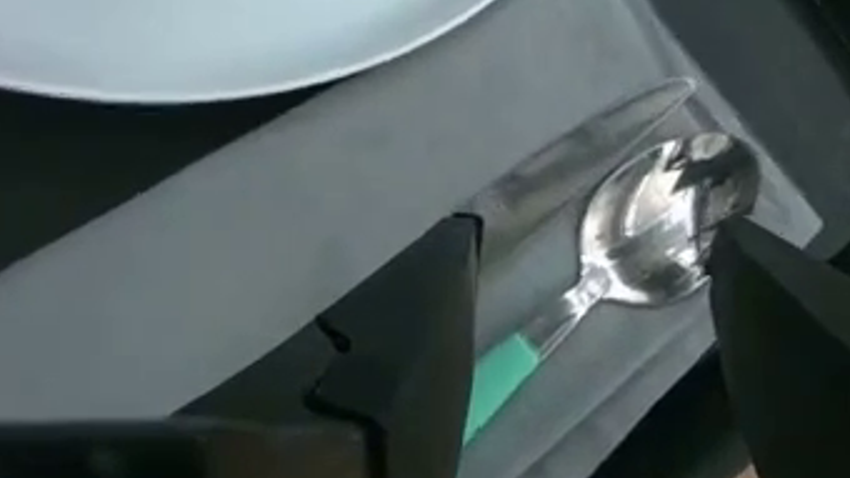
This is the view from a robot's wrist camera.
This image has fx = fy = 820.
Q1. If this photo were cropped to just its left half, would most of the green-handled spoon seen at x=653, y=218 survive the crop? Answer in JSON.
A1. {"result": "no"}

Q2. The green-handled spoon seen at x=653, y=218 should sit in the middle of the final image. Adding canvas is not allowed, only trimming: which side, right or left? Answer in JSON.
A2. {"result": "left"}

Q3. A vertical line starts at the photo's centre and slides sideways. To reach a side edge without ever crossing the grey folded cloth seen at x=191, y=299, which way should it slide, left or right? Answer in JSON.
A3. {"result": "right"}

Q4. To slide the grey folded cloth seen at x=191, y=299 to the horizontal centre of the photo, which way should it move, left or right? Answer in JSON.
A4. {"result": "right"}

